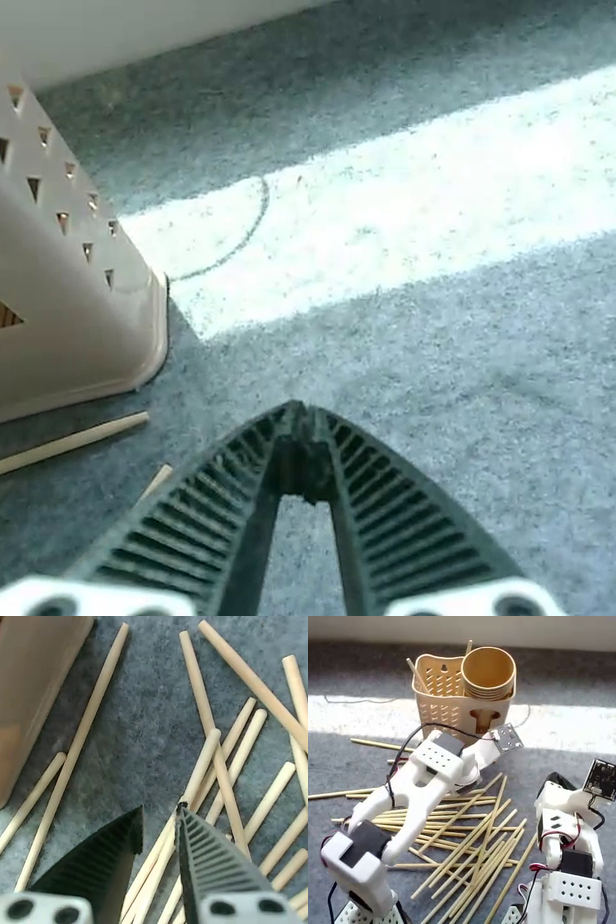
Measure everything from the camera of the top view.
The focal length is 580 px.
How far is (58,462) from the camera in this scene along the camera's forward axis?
0.792ft

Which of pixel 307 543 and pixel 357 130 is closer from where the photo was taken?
pixel 307 543

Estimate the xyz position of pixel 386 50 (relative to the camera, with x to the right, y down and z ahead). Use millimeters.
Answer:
(48, -160, 359)

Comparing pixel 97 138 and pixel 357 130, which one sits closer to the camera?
pixel 357 130

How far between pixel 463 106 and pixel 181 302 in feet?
0.61

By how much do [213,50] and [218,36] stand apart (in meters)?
0.02

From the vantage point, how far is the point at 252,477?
0.10 m

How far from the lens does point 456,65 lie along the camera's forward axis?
13.22 inches

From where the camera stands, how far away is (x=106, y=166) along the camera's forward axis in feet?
1.15

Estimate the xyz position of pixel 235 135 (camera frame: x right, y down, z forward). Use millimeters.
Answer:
(-42, -101, 341)

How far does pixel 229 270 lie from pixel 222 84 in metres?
0.16

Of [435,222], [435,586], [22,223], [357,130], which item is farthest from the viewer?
[357,130]

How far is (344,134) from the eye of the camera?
0.32m

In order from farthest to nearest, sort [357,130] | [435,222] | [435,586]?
[357,130]
[435,222]
[435,586]

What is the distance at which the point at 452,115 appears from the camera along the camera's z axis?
0.31m

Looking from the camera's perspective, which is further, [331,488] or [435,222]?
[435,222]

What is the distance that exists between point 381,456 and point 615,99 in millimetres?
272

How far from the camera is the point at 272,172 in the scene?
1.036 ft

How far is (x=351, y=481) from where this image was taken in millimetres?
102

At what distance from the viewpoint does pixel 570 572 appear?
0.586 feet

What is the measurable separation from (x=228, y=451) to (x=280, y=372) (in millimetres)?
132

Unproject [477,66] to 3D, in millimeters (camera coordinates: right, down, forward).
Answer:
(98, -139, 331)

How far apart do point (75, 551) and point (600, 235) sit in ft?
0.81
